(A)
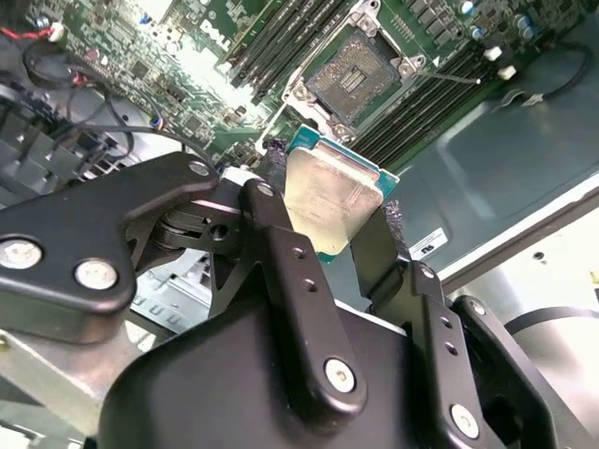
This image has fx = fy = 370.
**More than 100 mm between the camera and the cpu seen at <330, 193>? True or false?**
true

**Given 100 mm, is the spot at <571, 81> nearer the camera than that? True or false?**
false

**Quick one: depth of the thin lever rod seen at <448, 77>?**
approx. 294 mm

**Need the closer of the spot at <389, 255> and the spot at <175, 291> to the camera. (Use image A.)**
the spot at <389, 255>

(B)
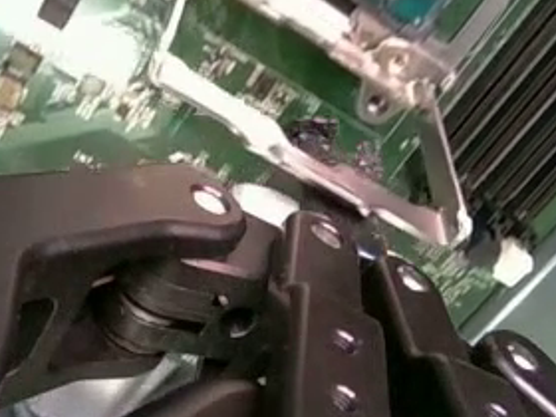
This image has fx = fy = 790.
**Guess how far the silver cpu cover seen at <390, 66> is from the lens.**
approx. 184 mm

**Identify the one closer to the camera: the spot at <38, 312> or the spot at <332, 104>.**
the spot at <38, 312>

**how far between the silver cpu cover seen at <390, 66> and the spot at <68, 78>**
approx. 75 mm

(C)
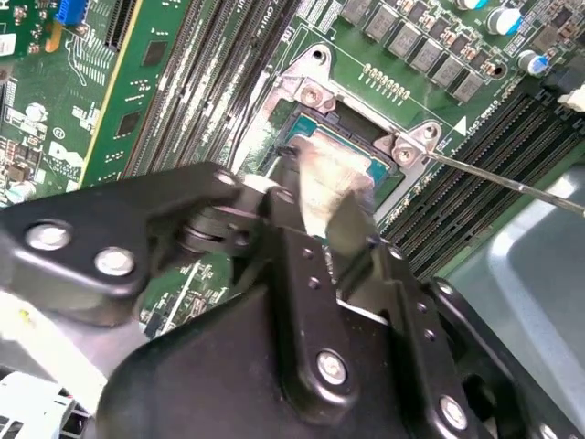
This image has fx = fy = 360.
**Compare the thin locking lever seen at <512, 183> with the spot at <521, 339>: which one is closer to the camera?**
the thin locking lever seen at <512, 183>

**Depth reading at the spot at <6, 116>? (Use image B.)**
approx. 190 mm

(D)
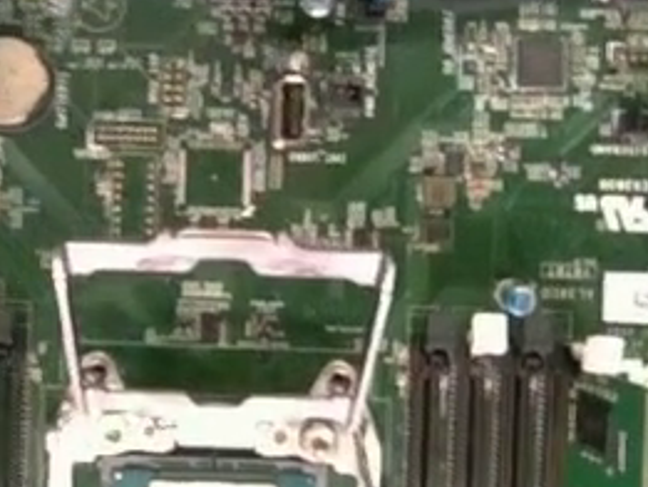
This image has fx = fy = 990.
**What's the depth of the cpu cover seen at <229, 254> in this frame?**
approx. 223 mm

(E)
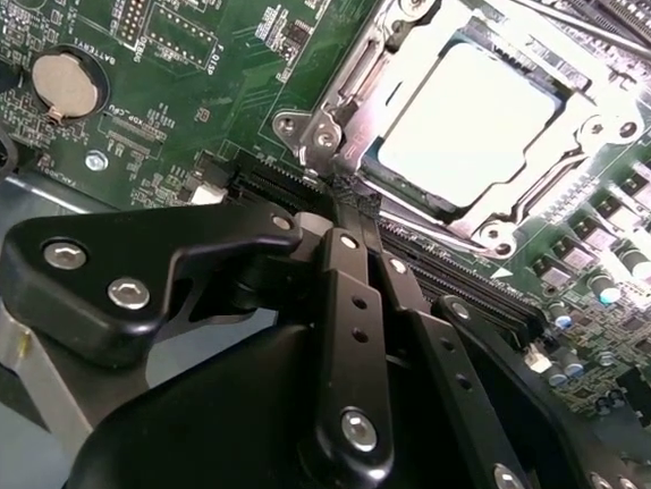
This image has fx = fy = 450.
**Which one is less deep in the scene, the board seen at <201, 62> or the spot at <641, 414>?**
the board seen at <201, 62>

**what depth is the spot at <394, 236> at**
approx. 170 mm

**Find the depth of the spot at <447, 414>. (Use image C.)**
approx. 65 mm

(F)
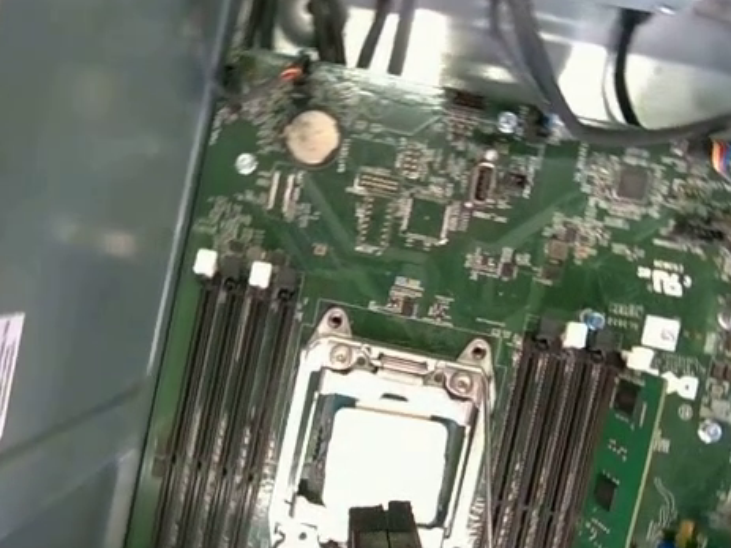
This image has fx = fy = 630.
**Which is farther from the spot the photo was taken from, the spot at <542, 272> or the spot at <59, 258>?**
the spot at <542, 272>

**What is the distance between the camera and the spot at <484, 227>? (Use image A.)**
approx. 227 mm

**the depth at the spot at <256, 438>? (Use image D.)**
approx. 225 mm

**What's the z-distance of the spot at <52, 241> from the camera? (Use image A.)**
approx. 62 mm

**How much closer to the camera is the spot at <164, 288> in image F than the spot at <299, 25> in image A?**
43 mm

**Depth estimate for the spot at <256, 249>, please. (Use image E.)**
approx. 103 mm

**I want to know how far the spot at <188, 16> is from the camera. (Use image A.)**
approx. 277 mm

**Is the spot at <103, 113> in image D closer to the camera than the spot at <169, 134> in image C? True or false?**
false

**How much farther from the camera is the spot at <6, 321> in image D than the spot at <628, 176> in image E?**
52 mm

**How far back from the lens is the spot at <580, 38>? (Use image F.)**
approx. 254 mm

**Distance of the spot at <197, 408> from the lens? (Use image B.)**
approx. 81 mm

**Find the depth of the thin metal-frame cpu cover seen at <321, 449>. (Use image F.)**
approx. 238 mm

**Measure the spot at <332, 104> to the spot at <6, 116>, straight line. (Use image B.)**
approx. 79 mm

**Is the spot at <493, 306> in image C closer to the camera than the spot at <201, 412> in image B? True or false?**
false

